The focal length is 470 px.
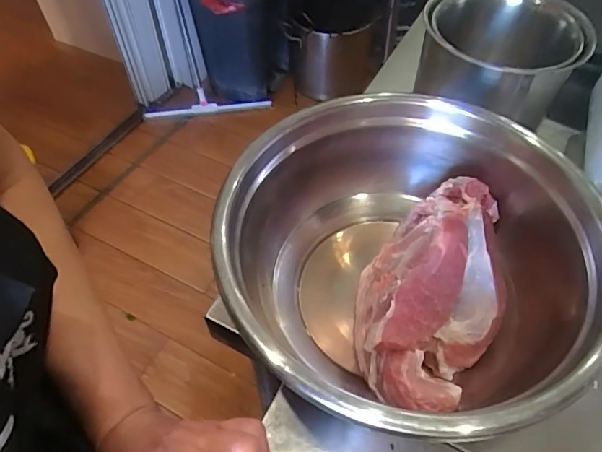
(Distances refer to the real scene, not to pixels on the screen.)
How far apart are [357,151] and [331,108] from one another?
0.06m

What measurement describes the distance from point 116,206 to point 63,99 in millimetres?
443

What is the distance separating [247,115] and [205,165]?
0.740 ft

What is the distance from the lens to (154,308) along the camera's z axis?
1235mm

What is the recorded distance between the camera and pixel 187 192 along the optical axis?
1.44 meters

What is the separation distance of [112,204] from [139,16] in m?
0.57

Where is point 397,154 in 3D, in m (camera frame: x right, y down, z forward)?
(0.094, -0.069, 0.459)

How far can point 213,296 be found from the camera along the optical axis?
4.055 ft

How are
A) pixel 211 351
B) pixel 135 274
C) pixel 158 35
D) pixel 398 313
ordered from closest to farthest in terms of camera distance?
pixel 398 313
pixel 211 351
pixel 135 274
pixel 158 35

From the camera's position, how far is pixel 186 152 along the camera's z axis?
153.5 cm

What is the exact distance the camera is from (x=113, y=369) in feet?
1.10

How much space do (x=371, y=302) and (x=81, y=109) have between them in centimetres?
143.9

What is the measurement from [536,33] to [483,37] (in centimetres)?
9.3

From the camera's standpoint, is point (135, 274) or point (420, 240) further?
point (135, 274)

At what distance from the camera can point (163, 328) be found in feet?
3.95

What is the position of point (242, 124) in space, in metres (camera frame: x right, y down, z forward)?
(-0.198, -0.342, 1.583)

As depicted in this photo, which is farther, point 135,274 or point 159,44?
point 159,44

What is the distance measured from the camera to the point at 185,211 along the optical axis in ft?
4.62

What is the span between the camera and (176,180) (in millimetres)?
1459

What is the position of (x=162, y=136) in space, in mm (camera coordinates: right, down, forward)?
(-458, -294, 1548)

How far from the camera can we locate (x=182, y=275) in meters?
1.29

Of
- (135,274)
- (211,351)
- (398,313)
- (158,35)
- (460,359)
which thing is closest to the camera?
(398,313)

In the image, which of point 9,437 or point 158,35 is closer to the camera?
point 9,437
